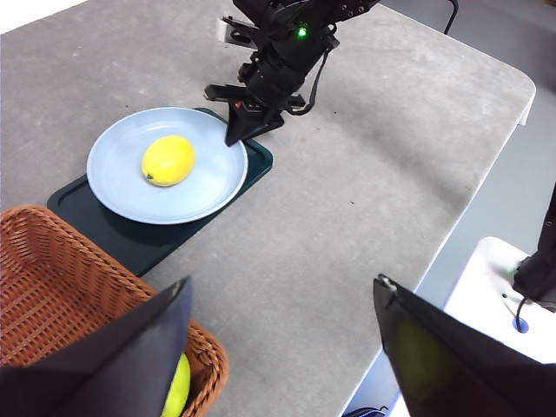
The black tray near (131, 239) or the larger green fruit — which is the hand nearer to? -> That's the larger green fruit.
Left or right of the gripper: the blue plate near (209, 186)? -> Left!
how far from the wicker basket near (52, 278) are the gripper tips right now
Give it in cm. -> I estimate 39.2 centimeters.
How far ahead along the tool axis is the yellow lemon from the TCP (cm)? -> Something like 36.8 centimeters.
how much left or right till im lined up with the yellow lemon
Give it in cm. -> Around 14.3 centimeters left.
